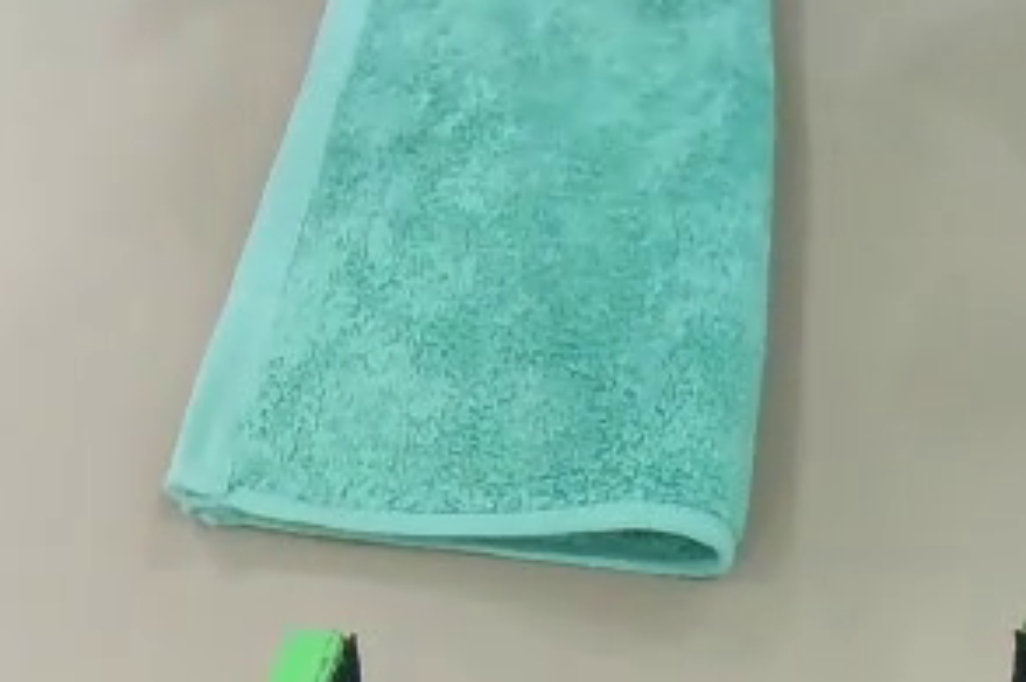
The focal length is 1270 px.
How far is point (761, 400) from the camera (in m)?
0.385
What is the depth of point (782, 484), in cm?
36.6
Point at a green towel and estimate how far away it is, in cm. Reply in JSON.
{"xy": [491, 344], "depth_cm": 38.4}
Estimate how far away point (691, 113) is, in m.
0.444
